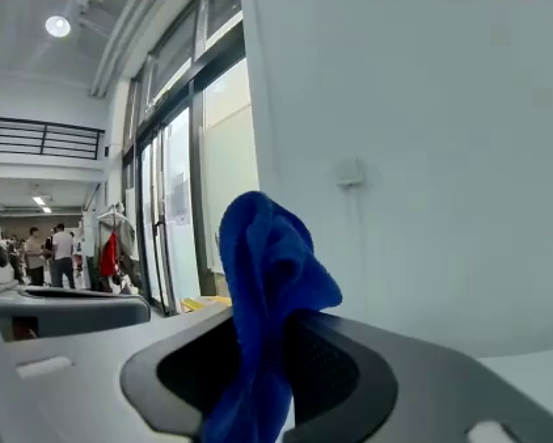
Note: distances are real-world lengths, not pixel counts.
How distant is the spot at column 195, row 336 from the spot at column 168, row 224? Round it.
Answer: 2.3 meters.
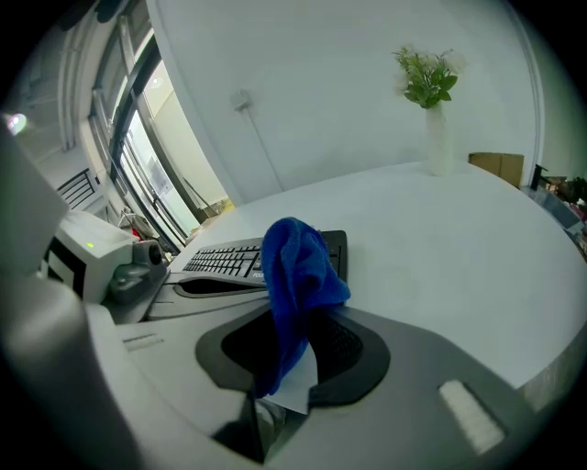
How distant is the spot at column 220, row 121 from the spot at column 293, row 125? Round it.
Answer: 0.4 meters.
